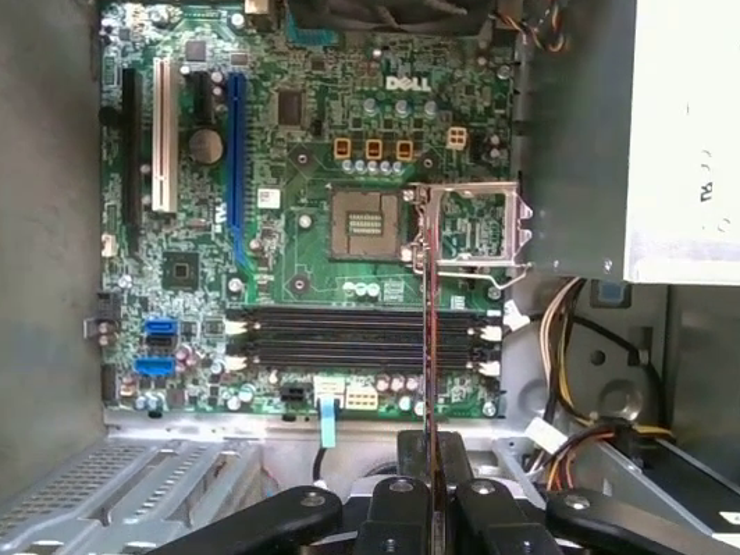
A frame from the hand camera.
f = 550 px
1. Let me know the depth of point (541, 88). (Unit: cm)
30.2 cm
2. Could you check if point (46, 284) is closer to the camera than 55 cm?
yes
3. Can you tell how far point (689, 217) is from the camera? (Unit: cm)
19.0 cm
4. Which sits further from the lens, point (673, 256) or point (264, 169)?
point (264, 169)
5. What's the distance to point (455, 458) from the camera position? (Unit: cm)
14.3 cm
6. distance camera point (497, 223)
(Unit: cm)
33.1 cm
